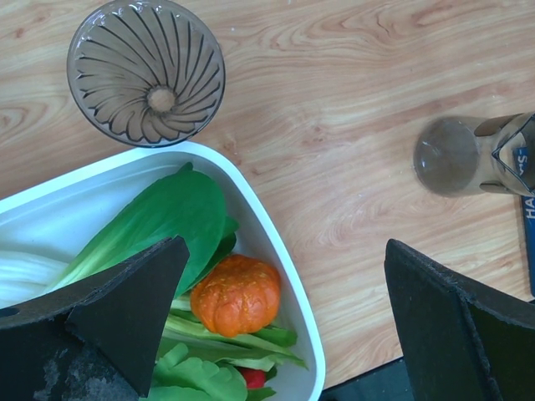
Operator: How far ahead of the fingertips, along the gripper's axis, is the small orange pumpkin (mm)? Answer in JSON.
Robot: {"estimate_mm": 47}
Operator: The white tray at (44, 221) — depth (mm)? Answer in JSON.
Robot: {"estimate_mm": 323}
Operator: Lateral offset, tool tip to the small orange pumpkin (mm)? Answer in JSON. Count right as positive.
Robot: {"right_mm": -37}
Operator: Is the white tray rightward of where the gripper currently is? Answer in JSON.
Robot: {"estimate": false}
